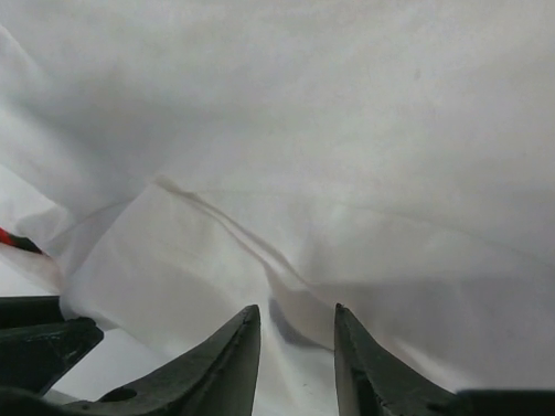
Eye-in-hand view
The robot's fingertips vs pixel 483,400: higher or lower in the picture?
In the picture, the robot's fingertips appear higher than pixel 483,400.
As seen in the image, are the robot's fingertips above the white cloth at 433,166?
No.
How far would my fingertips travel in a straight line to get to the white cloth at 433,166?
About 6.6 cm straight-line.
